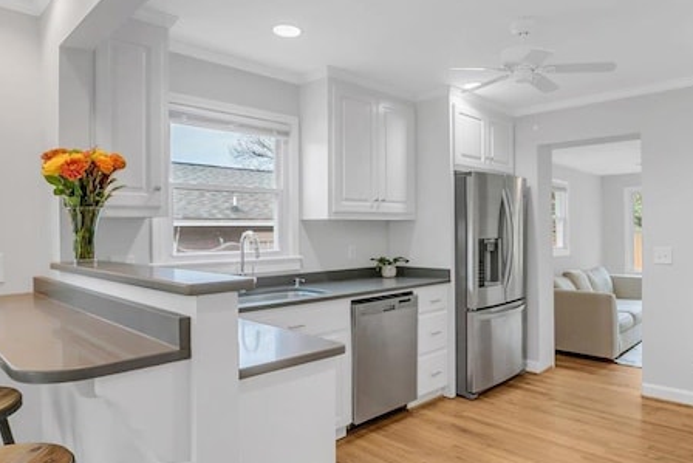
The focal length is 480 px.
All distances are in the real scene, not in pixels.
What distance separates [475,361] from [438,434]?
0.84 meters

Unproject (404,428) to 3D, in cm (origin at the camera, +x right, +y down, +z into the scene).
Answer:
(39, 132, 322)

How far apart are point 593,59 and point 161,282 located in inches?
124

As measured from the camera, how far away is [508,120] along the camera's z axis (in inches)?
177

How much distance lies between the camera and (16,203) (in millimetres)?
2359

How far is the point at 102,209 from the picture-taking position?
2.22 metres

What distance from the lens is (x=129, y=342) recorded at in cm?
125

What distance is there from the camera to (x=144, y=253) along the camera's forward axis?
281 centimetres

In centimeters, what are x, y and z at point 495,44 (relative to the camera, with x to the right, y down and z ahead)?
(92, -115, 294)

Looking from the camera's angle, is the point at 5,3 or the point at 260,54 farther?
the point at 260,54

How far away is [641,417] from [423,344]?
1.60 metres

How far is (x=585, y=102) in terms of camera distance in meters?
4.07

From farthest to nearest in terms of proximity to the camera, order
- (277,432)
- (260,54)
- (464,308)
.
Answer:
(464,308), (260,54), (277,432)

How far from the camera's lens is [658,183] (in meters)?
3.72

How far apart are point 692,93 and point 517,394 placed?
2663 mm

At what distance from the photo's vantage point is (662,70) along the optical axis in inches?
133

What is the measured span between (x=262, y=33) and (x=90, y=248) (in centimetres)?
155

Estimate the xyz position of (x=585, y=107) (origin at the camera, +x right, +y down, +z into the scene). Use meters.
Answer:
(2.06, -1.06, 4.10)

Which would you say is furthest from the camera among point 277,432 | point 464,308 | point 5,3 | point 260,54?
point 464,308

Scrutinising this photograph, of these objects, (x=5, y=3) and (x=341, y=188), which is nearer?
(x=5, y=3)

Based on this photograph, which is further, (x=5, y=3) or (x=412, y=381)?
(x=412, y=381)

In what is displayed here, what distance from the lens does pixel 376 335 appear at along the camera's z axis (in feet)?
10.7

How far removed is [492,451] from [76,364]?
8.23 feet
